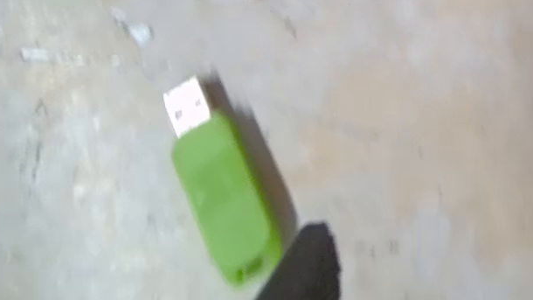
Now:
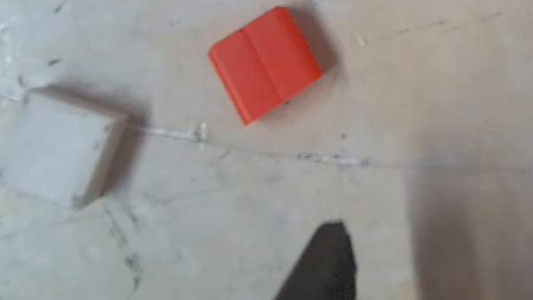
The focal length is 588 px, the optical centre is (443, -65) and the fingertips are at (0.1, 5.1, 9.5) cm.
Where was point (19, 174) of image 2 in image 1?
out of view
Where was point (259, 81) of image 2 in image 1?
out of view
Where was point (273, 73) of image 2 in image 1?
out of view
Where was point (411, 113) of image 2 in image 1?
out of view
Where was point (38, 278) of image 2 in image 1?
[239, 49]
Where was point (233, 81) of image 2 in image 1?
out of view
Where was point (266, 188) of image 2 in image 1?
out of view
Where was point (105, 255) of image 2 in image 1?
[272, 27]
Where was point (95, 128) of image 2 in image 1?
out of view
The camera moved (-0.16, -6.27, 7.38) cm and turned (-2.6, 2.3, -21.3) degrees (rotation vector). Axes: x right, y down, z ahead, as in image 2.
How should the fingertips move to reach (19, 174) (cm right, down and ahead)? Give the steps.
Same point in image 1: out of view, so can't triangulate
Estimated depth ≈ 10.8 cm
Right of the camera ≈ -7.8 cm
Down from the camera ≈ 4.1 cm
From the fingertips = (right, down, depth) - fingertips = (-7.8, 4.1, 10.8) - (0.1, 5.1, 9.5) = (-7.9, -1.0, 1.3) cm
Between the fingers? no
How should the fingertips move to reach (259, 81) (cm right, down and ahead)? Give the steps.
Same point in image 1: out of view, so can't triangulate
Estimated depth ≈ 11.6 cm
Right of the camera ≈ -3.6 cm
Down from the camera ≈ 2.7 cm
From the fingertips = (right, down, depth) - fingertips = (-3.6, 2.7, 11.6) - (0.1, 5.1, 9.5) = (-3.7, -2.4, 2.1) cm
Between the fingers? no
